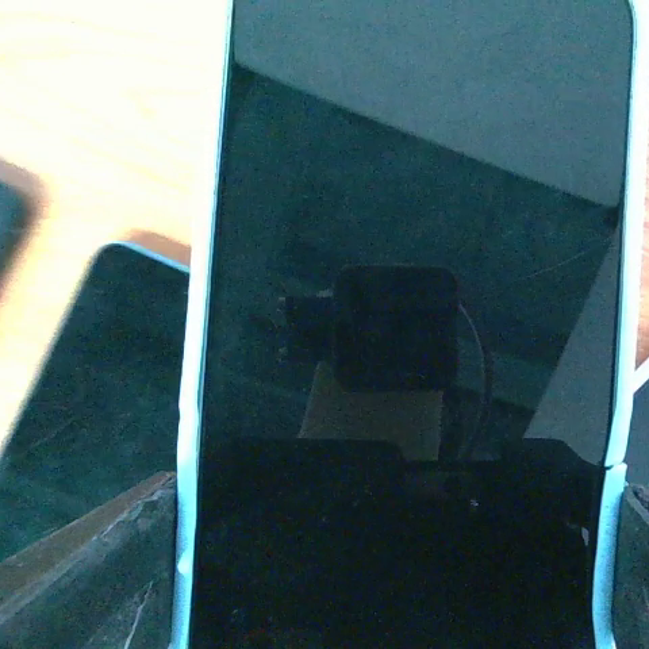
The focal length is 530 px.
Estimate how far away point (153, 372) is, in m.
0.20
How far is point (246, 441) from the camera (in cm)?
8.7
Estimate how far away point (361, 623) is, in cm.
8.6
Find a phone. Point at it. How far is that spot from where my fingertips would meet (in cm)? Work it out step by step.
Where the fingertips would meet: at (402, 502), depth ≈ 9.6 cm
Phone: at (409, 368), depth ≈ 9.1 cm
Forward = object depth - fingertip depth = 9.1 - 9.6 = -0.5 cm
Right of the fingertips ≈ 0.1 cm
Down from the fingertips ≈ -2.5 cm
Total distance = √(forward² + right² + down²) = √((-0.5)² + 0.1² + (-2.5)²) = 2.6 cm
